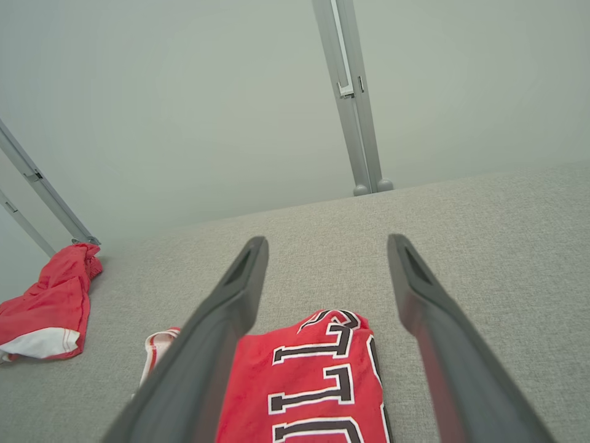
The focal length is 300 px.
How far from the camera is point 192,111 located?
2.541 feet

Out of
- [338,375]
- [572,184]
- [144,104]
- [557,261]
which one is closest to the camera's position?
[338,375]

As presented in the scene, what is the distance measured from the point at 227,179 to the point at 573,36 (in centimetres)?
84.7

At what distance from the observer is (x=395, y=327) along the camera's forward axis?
0.27m

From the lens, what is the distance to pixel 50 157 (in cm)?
94.6

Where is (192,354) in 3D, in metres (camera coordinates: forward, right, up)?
(0.065, -0.022, -0.028)

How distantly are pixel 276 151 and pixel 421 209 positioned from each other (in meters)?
0.47

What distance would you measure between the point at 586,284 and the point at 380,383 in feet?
0.68

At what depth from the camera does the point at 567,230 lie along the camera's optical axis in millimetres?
297

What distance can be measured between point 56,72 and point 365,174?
839 millimetres

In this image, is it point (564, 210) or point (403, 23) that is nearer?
point (564, 210)

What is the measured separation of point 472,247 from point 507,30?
0.52 meters

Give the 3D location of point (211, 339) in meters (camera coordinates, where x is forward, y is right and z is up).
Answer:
(0.070, -0.019, -0.027)

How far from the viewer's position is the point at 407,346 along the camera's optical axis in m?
0.25

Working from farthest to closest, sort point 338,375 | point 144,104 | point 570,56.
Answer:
1. point 144,104
2. point 570,56
3. point 338,375

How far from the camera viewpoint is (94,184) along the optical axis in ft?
3.19

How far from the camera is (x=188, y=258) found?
1.572 feet

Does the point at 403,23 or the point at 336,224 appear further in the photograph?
the point at 403,23

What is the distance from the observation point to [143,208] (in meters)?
0.99

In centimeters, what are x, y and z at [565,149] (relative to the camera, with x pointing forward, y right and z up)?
(64.3, 62.8, 16.7)

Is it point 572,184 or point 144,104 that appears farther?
point 144,104

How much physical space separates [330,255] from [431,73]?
19.78 inches

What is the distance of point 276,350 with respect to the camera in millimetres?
234
